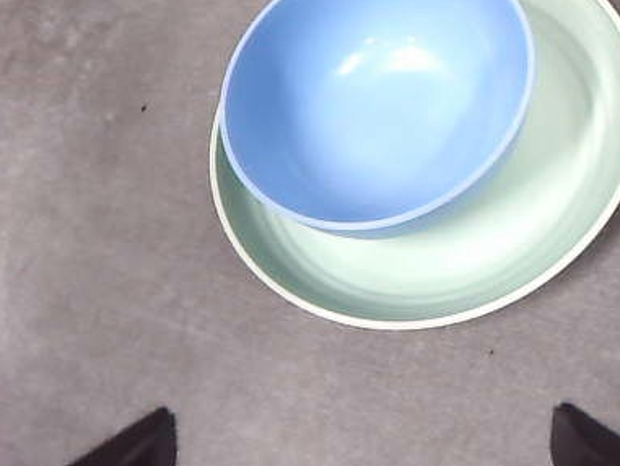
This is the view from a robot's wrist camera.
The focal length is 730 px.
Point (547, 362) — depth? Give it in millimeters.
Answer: 295 mm.
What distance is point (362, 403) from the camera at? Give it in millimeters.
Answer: Maybe 316 mm.
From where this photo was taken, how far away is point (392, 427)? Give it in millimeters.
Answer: Approximately 307 mm.
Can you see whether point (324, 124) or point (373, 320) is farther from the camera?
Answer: Point (324, 124) is farther.
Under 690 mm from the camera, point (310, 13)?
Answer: Yep
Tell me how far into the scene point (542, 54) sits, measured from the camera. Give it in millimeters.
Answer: It's roughly 345 mm from the lens.
